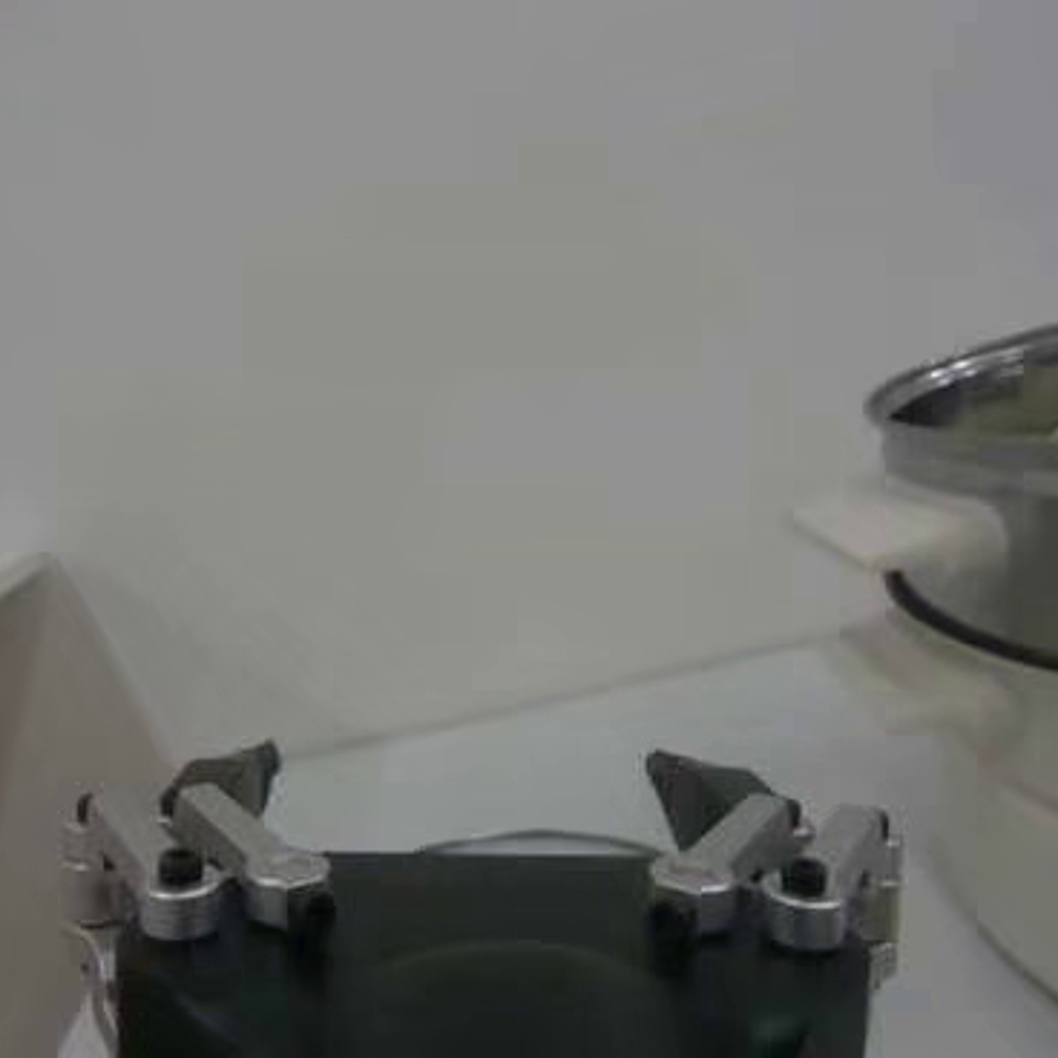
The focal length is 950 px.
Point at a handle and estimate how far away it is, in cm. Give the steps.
Location: (889, 524)
Edges: (797, 526), (1001, 526)
Span in pixels = 1001 - 797 = 204 px
True span ~ 6.5 cm
Distance = focal length * true span / span in pixels = 950 * 6.5 / 204 = 30.3 cm
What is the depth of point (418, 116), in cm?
60.3
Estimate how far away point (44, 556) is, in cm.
68.2
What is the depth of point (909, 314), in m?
0.621
